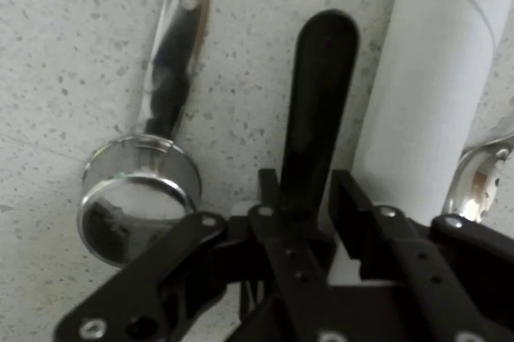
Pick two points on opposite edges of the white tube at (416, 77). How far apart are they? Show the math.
Real size ≈ 4.2 cm
Edges: (378, 65), (480, 97)
Apparent size = sqrt((480 - 378)^2 + (97 - 65)^2) = 107 px
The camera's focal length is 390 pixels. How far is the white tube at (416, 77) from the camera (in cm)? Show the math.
Distance = focal length * real size / apparent size = 390 * 4.2 / 107 = 15.3 cm
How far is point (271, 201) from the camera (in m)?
0.136
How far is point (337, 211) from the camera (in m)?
0.162
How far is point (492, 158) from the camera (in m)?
0.204
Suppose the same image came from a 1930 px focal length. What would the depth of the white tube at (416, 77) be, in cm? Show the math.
Distance = focal length * real size / apparent size = 1930 * 4.2 / 107 = 75.8 cm
